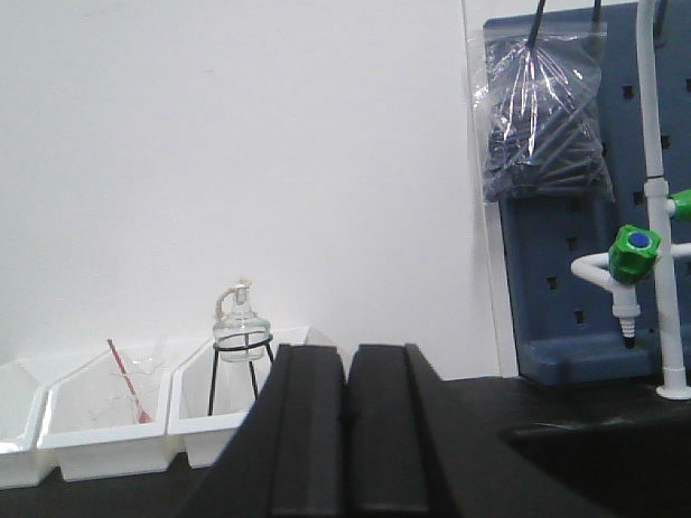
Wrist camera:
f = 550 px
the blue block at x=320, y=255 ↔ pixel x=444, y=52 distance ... blue block not found
